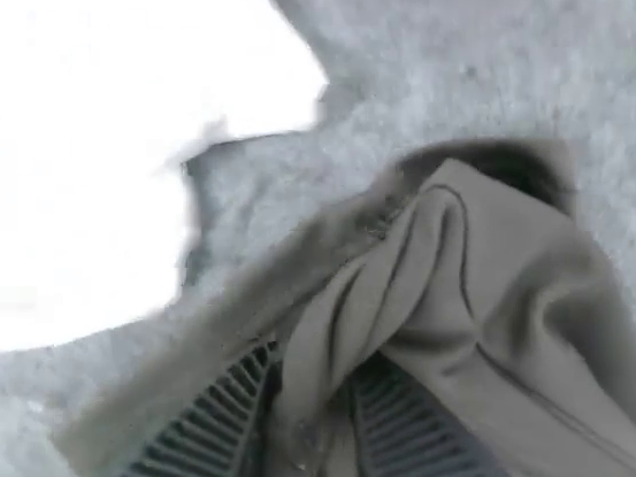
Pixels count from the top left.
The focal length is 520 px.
Can you estimate how far the spot at pixel (335, 347) is from the spot at pixel (613, 345)? In meters, please. A rough figure will do. Use a full sentence.
The straight-line distance between the spot at pixel (613, 345) and the spot at pixel (335, 347) is 0.07 metres.
Identify whichever of the spot at pixel (308, 252) and the spot at pixel (444, 464) lies farther from the camera. Use a full sentence.
Comparing how far the spot at pixel (308, 252) and the spot at pixel (444, 464) are from the camera, the farther is the spot at pixel (308, 252).
Depth reading at the spot at pixel (244, 368)? In meters, please. A rough figure will do. Use a full sentence.
The camera sees the spot at pixel (244, 368) at a depth of 0.11 metres.
depth from camera for the spot at pixel (335, 347)
In meters, please. A rough figure will do. Use a full sentence.
The spot at pixel (335, 347) has a depth from the camera of 0.11 metres.
Find the distance between the spot at pixel (550, 469) and the camera. In meters, please. A rough figure will do. Use a full sentence.
Seen from the camera, the spot at pixel (550, 469) lies at a depth of 0.13 metres.
